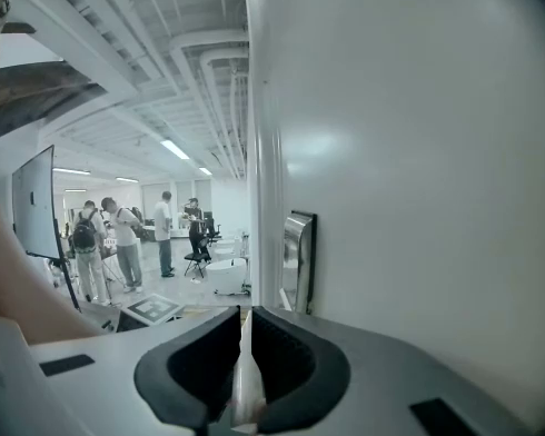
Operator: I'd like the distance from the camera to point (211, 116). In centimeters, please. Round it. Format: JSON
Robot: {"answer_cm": 176}
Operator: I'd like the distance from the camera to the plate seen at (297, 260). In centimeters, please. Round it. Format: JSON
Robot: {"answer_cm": 15}
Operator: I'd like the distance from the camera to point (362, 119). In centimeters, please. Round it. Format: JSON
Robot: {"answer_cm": 7}
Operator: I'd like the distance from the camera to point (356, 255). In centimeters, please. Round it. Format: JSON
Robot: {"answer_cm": 9}
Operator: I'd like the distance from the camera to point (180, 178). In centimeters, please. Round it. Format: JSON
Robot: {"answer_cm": 378}
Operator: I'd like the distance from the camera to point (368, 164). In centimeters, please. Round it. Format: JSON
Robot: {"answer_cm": 7}
